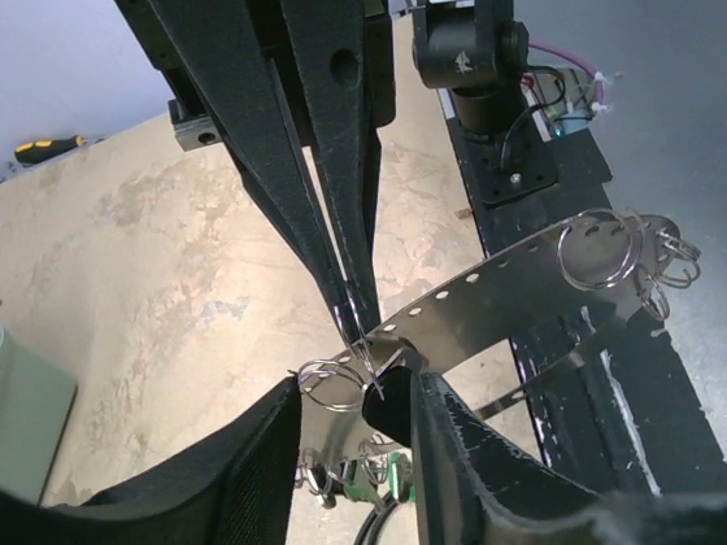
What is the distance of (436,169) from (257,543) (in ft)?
1.602

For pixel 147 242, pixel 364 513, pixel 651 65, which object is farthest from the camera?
pixel 147 242

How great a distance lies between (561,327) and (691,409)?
107 mm

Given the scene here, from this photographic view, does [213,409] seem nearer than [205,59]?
No

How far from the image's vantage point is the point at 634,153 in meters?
0.476

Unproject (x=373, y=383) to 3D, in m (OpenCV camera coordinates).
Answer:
(0.003, 0.034, 0.169)

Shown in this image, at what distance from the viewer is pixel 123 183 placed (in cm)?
74.6

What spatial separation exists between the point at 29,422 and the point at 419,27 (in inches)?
19.39

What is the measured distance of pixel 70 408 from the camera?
58.1cm

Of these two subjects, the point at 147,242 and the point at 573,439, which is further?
the point at 147,242

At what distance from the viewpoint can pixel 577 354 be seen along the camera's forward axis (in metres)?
0.408

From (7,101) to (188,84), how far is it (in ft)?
2.623

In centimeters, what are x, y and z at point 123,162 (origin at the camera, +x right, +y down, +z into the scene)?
(-32.1, -14.7, 77.2)

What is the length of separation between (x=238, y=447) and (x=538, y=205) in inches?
17.25

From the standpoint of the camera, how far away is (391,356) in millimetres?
169

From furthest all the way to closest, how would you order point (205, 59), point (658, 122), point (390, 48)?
1. point (658, 122)
2. point (390, 48)
3. point (205, 59)

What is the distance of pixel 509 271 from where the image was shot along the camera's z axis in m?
0.157

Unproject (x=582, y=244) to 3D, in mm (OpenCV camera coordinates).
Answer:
(62, -8, 154)

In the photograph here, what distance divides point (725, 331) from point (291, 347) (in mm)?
353

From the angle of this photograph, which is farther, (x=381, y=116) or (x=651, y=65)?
(x=651, y=65)

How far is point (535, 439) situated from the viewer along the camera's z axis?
0.399m

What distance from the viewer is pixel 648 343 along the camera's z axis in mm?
395

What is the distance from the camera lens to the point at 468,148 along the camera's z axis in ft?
1.783
